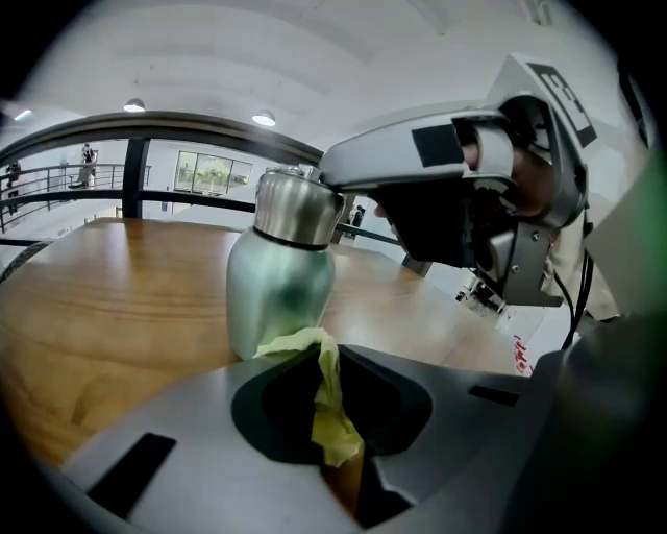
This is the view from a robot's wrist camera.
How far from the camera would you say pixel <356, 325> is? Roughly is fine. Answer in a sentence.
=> I'd say 20 centimetres.
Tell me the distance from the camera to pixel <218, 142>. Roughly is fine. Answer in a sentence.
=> I'd say 31 centimetres.
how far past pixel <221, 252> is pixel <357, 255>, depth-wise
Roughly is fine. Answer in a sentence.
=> The gap is 32 centimetres.
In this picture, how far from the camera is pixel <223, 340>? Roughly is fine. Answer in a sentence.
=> The depth is 11 centimetres.
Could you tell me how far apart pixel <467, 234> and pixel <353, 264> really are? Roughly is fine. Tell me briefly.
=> Just about 35 centimetres.
